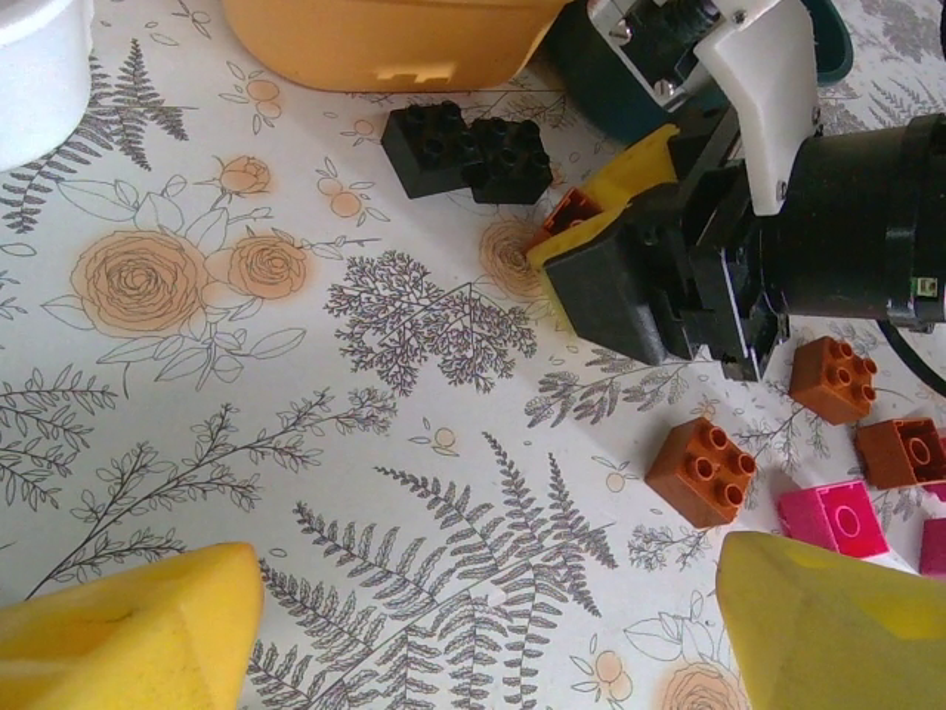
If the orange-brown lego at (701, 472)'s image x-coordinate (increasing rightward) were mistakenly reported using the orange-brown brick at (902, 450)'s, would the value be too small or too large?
Too large

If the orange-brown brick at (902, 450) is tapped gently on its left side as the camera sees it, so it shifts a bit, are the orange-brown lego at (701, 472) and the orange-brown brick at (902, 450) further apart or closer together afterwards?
Further apart

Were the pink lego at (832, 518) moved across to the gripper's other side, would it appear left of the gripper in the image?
Yes

